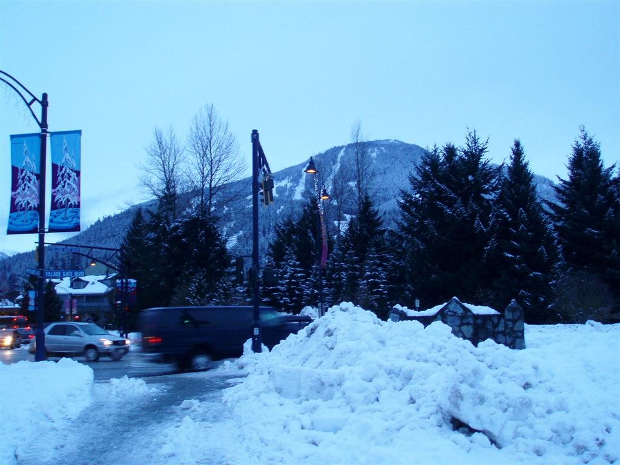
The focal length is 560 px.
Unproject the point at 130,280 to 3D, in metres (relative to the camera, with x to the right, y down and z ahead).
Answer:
(-14.16, 3.75, 44.25)

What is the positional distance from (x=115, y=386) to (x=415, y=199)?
29.6m

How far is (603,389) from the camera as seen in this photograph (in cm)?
794

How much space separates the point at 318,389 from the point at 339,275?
38.5 metres

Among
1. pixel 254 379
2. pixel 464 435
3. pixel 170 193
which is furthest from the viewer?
pixel 170 193

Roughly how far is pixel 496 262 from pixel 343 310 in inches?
807

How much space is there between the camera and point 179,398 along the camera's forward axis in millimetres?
11750

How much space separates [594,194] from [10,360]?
32.1m

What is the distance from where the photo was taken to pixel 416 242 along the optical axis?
35875 millimetres

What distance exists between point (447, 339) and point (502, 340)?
5.57m

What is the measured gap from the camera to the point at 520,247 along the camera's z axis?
30625 mm

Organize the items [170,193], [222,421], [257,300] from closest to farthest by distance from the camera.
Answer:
1. [222,421]
2. [257,300]
3. [170,193]

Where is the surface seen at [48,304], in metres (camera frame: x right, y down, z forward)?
(-28.29, 7.83, 60.75)

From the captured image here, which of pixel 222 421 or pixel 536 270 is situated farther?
pixel 536 270

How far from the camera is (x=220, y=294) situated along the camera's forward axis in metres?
41.0

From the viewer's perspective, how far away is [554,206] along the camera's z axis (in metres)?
35.6

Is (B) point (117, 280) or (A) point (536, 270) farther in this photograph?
(B) point (117, 280)

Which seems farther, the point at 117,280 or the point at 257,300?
the point at 117,280

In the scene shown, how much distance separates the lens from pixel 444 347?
368 inches

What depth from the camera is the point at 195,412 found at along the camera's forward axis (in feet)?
32.8

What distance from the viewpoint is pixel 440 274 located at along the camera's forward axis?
33469 mm

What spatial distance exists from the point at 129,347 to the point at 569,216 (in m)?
26.2

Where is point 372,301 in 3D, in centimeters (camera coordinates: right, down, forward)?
(418, 459, 3747)
